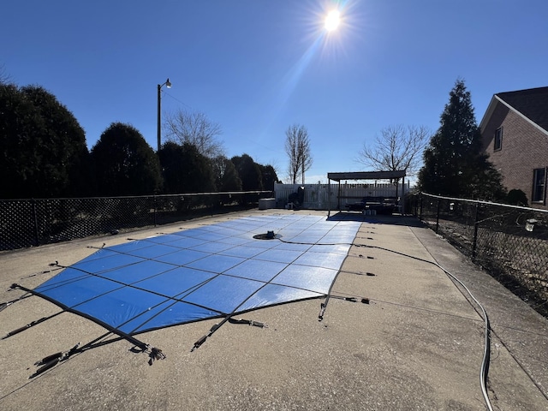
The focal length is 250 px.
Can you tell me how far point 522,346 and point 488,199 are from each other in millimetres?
12114

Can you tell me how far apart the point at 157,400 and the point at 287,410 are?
81cm

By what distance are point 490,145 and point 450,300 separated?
16597mm

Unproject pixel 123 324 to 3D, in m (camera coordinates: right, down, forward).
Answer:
(-1.43, 1.13, 2.39)

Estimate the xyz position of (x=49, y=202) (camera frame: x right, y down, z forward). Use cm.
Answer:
(-521, -7, 583)

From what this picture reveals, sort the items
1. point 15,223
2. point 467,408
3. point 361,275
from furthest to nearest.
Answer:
point 15,223 > point 361,275 > point 467,408

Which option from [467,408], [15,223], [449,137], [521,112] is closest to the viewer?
[467,408]

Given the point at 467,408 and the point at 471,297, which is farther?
the point at 471,297

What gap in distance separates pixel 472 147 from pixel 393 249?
12571 mm

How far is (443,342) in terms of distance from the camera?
2.18m

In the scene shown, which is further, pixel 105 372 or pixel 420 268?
pixel 420 268

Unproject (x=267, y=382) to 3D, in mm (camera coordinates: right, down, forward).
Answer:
(-44, 1206, 1717)

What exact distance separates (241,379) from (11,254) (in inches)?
233

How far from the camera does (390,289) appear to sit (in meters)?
3.31

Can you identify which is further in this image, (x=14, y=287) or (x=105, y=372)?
(x=14, y=287)

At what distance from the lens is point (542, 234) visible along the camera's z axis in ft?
10.9

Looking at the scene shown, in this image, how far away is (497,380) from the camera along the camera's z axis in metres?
1.73

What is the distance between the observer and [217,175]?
15617 mm

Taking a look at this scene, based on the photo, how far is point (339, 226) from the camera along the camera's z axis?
27.6ft

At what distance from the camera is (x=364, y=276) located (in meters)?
3.75

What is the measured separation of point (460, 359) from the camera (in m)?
1.95

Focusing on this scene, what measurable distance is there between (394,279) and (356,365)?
7.05ft

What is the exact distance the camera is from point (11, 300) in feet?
9.77
